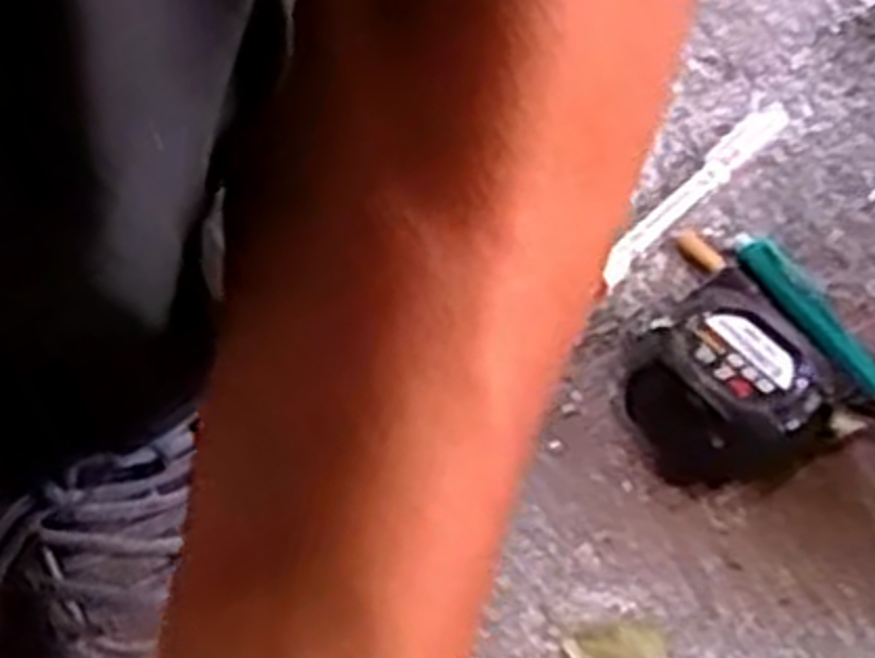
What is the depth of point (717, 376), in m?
0.512
